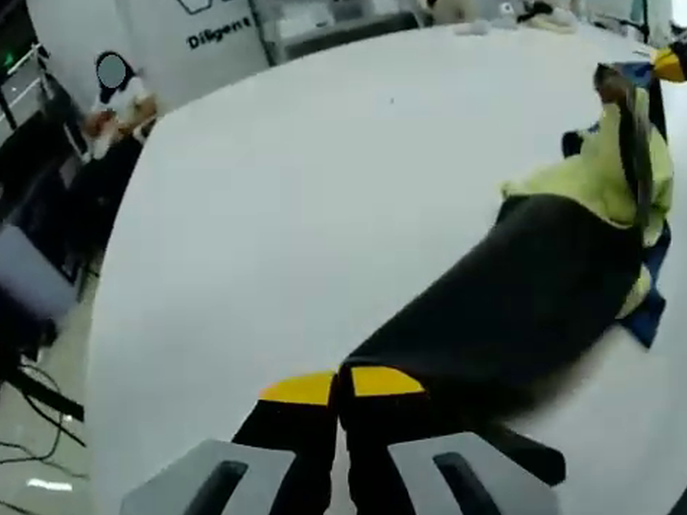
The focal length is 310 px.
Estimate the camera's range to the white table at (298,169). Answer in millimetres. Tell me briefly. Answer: Along the camera's viewing axis, the white table at (298,169) is 353 mm out.
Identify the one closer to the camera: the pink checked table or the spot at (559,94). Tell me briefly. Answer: I can't spot any pink checked table.
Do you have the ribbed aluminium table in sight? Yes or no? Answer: No.
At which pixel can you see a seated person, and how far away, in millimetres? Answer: (117,97), 1322 mm
